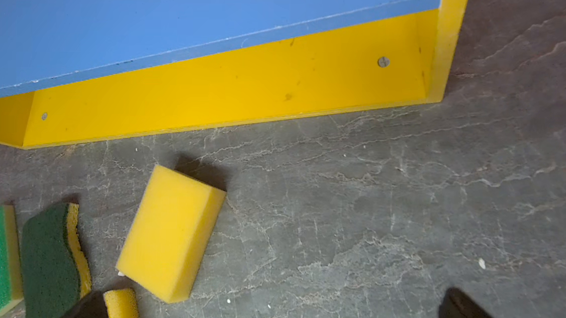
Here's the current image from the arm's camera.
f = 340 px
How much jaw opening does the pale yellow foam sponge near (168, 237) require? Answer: About 73 mm.
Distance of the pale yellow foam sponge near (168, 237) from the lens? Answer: About 306 mm.
